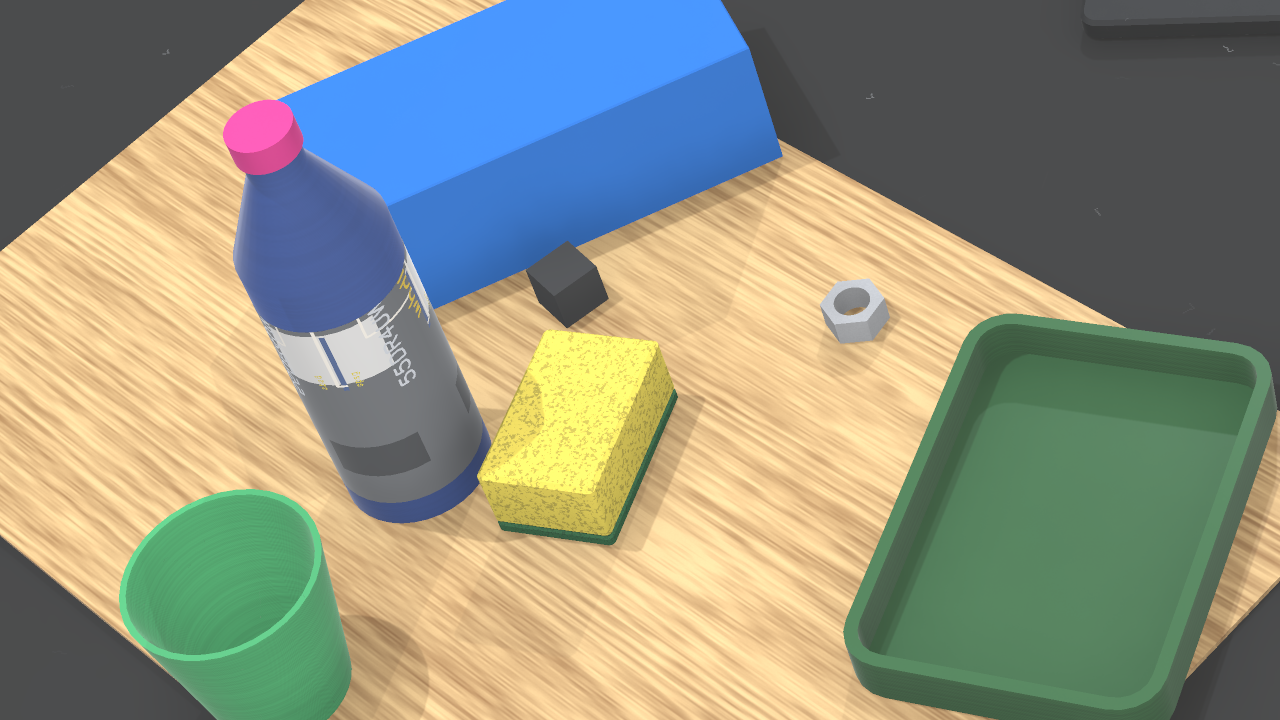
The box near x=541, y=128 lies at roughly 4.9 feet from the camera.
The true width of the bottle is 0.2 feet.
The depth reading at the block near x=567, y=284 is 4.9 feet.
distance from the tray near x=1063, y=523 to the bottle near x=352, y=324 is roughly 1.0 feet
